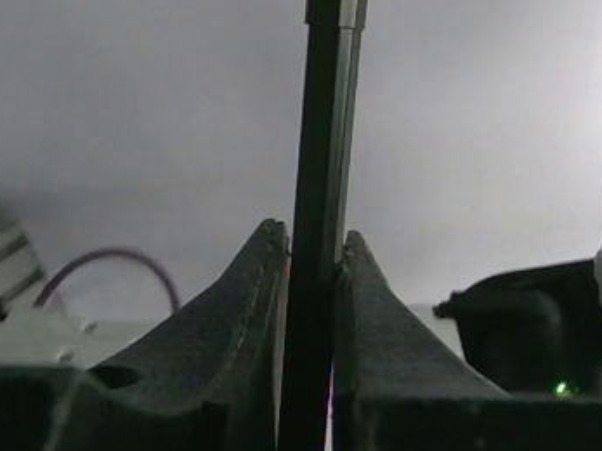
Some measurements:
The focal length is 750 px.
**Question:** I want to know how far the point at (552, 209) is from the camera. I need it in inches.
**Answer:** 21.8in.

**Question:** For this image, is the camera closer to the point at (418, 231) or not, when compared with the point at (21, 380)? Reply YES or NO.
**Answer:** NO.

**Question:** what depth is the point at (65, 181) at
I need it in inches.
**Answer:** 23.7in.

**Question:** Which of these two is further from the camera: the point at (78, 87), the point at (321, 241)?
**Answer:** The point at (78, 87).

**Question:** Estimate the distance between the camera and the point at (441, 30). I need it in inches.
**Answer:** 20.2in.

**Question:** Based on this photo, what's the distance between the point at (21, 380) and the point at (552, 209), in inches?
**Answer:** 21.8in.

